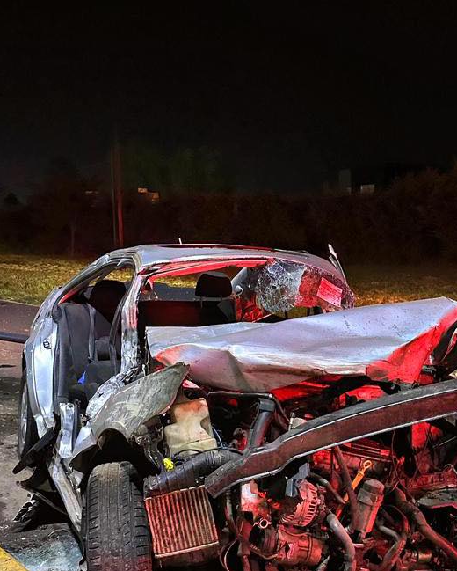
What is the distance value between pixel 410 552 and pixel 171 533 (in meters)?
1.07

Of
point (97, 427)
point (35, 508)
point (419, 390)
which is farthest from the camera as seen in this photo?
point (35, 508)

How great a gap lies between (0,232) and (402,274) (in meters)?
35.8

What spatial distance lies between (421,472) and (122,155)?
2032 centimetres

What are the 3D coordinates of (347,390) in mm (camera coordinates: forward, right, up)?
(3342, 521, -456)

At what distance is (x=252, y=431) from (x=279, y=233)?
31513 mm

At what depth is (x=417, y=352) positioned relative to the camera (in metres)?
3.38

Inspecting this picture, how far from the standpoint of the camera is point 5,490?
17.5 feet

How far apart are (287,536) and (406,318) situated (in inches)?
44.9

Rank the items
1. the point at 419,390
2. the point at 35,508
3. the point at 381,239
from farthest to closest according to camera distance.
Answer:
the point at 381,239 → the point at 35,508 → the point at 419,390

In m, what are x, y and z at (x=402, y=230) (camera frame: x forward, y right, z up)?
(29.72, 6.63, 2.06)

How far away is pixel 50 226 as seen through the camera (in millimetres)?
50168

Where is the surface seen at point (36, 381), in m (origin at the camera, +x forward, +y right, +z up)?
(4.99, -1.23, -0.62)

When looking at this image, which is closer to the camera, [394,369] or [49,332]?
[394,369]

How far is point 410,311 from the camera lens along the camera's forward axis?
363 cm

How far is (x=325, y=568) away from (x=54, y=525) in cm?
212

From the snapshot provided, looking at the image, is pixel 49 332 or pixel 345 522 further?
pixel 49 332

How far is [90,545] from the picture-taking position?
3.30m

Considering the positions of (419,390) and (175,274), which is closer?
(419,390)

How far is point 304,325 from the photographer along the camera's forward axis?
3.58m

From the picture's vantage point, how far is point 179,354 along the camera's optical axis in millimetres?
3394

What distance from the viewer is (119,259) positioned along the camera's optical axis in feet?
17.5

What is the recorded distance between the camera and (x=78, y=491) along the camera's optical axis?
4.03m
